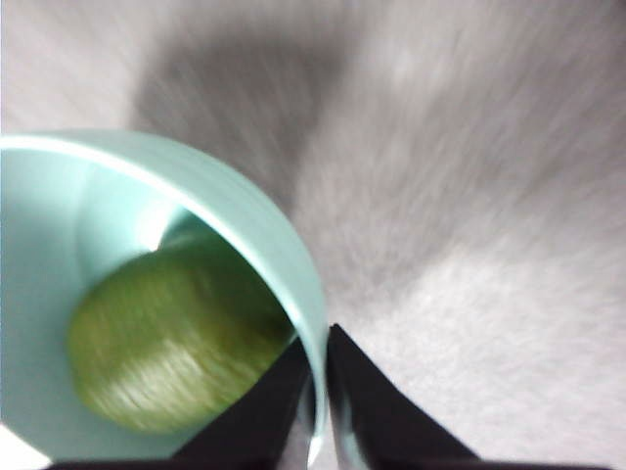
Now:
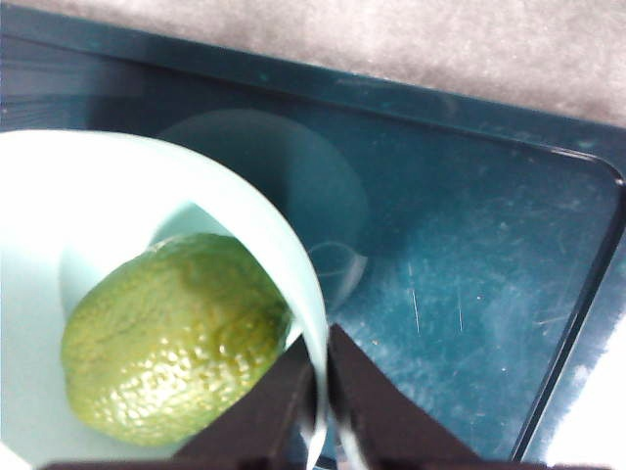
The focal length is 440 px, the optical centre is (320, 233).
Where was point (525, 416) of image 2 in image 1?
out of view
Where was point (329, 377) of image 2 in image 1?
on the gripper
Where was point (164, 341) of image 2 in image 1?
moved
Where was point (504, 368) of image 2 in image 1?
out of view
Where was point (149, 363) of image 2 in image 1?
moved
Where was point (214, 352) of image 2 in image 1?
moved
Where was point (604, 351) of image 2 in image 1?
out of view
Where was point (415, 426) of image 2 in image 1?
on the gripper
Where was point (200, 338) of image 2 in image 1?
moved
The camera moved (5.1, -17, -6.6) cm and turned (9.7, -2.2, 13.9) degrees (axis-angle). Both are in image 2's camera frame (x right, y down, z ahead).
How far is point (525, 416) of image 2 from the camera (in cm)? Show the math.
In image 1: out of view, so can't triangulate
Depth ≈ 16.0 cm
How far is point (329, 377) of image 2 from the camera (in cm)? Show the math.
In image 1: it moves with the camera, so can't triangulate
Depth ≈ 10.7 cm
